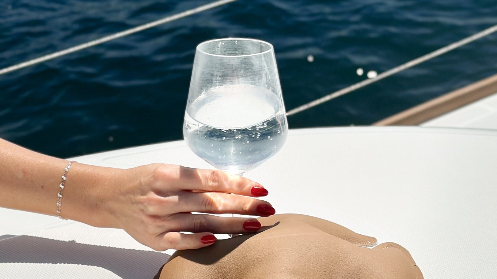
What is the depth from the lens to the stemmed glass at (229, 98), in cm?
69.7
